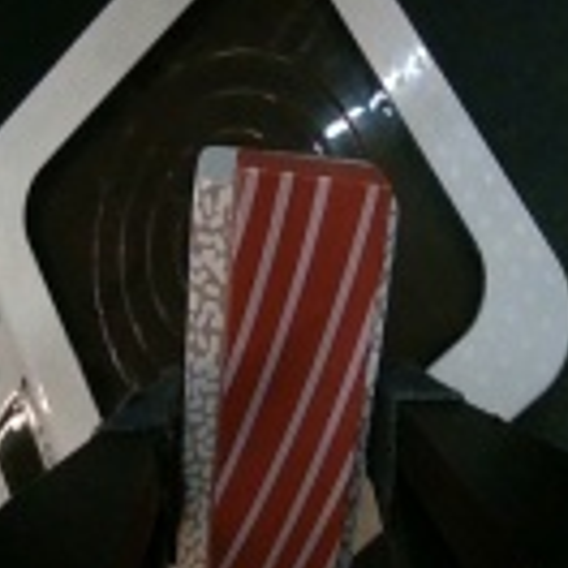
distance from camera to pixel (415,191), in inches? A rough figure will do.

8

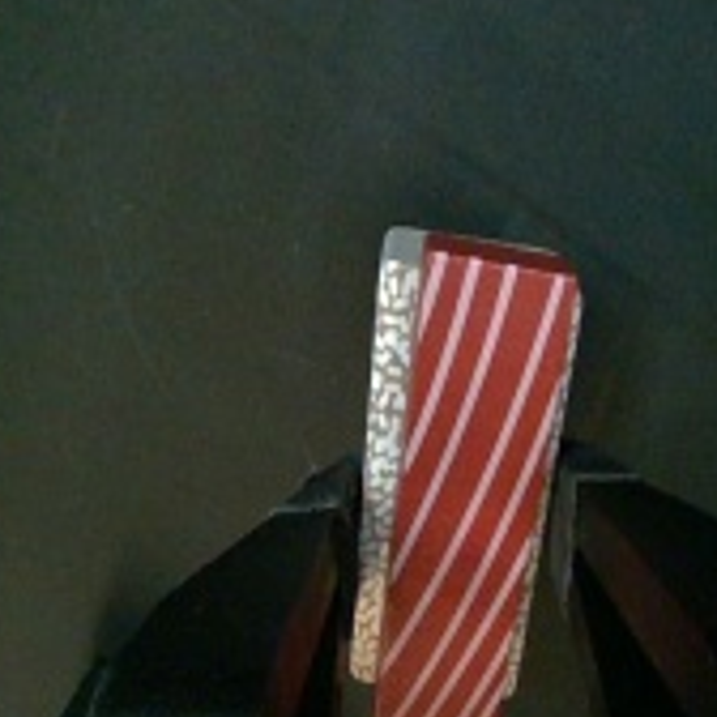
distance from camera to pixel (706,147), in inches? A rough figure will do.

5

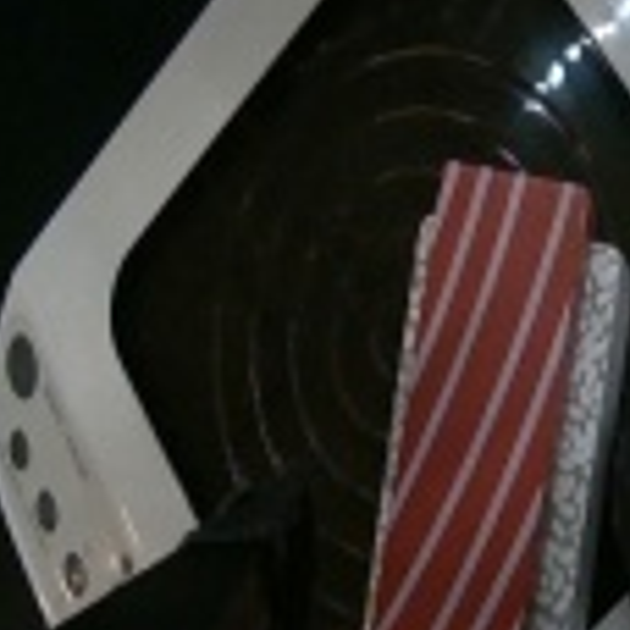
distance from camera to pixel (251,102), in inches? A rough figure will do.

8

